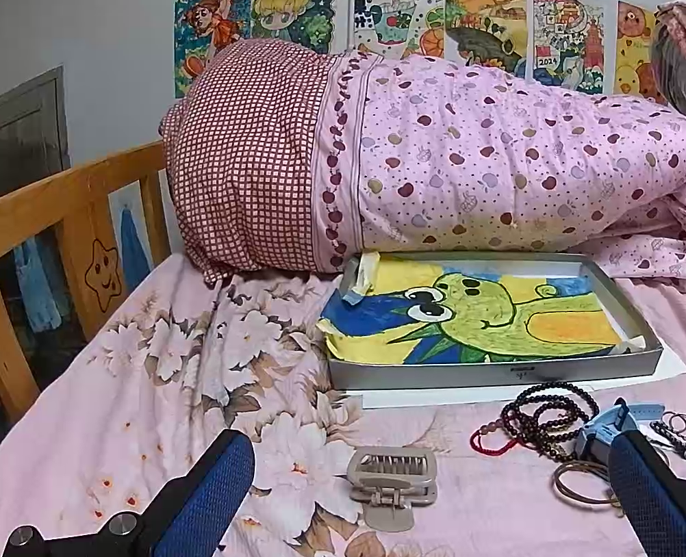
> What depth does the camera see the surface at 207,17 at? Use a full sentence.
In camera coordinates, the surface at 207,17 has a depth of 106.0 centimetres.
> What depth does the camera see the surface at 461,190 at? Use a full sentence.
In camera coordinates, the surface at 461,190 has a depth of 51.2 centimetres.
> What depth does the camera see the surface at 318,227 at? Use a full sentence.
In camera coordinates, the surface at 318,227 has a depth of 55.7 centimetres.
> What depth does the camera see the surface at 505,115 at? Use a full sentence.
In camera coordinates, the surface at 505,115 has a depth of 54.5 centimetres.
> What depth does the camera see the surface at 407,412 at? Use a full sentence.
In camera coordinates, the surface at 407,412 has a depth of 35.6 centimetres.
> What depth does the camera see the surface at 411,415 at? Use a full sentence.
In camera coordinates, the surface at 411,415 has a depth of 35.3 centimetres.
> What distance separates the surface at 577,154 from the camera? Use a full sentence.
The range from the camera to the surface at 577,154 is 47.8 centimetres.
